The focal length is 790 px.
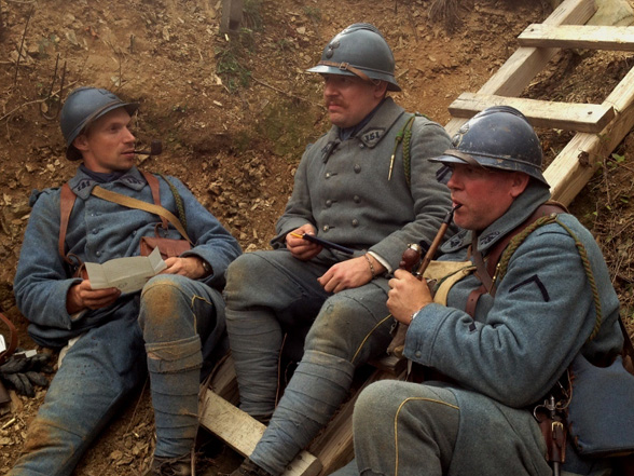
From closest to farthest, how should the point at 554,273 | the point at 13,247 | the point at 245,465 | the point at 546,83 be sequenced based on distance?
1. the point at 554,273
2. the point at 245,465
3. the point at 13,247
4. the point at 546,83

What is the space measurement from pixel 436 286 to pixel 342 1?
4353 millimetres

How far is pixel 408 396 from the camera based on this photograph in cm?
263

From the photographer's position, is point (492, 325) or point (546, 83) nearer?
point (492, 325)

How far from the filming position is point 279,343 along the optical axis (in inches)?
154

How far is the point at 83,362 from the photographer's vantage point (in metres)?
4.02

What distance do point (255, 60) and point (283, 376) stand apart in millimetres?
3029

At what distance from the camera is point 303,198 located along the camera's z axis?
14.4ft

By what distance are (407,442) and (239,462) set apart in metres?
1.56

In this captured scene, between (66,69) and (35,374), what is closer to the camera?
(35,374)

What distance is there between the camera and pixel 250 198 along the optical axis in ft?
18.5

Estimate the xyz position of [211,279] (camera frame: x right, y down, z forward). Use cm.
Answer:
(-56, 22, 419)

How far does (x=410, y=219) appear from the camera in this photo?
4002mm

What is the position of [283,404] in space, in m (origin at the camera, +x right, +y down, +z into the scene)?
(-0.15, 0.73, 3.45)

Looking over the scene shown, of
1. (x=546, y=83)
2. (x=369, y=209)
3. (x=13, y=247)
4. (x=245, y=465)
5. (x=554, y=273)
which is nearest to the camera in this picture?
(x=554, y=273)

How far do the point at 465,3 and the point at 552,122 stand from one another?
2414 millimetres

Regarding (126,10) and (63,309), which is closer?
(63,309)

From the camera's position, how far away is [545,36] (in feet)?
18.7

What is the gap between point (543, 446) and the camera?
270 centimetres

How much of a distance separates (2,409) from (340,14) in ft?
14.5

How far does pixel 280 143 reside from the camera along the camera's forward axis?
19.5ft

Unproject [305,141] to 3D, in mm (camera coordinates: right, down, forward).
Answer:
(-83, -719, 6005)

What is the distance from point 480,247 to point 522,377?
581 millimetres
